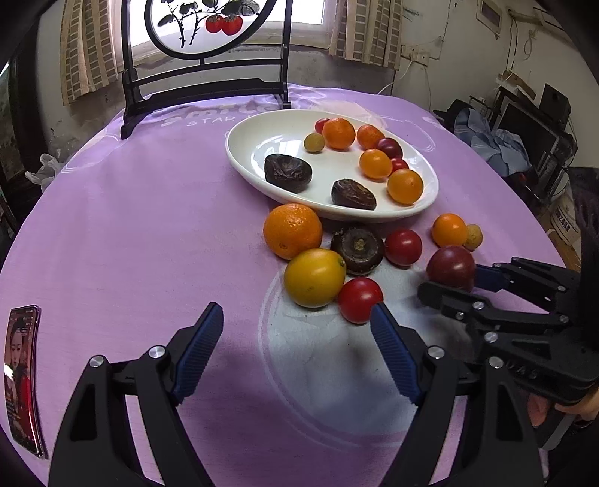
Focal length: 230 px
closest between the surface at 337,91 and the surface at 396,153 = The surface at 396,153
farther from camera (the surface at 477,314 vs the surface at 176,249) = The surface at 176,249
range the surface at 161,98 to the surface at 176,249 = 423 mm
the surface at 161,98 depth (from camera) = 362 mm
more distant: the surface at 403,115 or the surface at 196,367 = The surface at 403,115
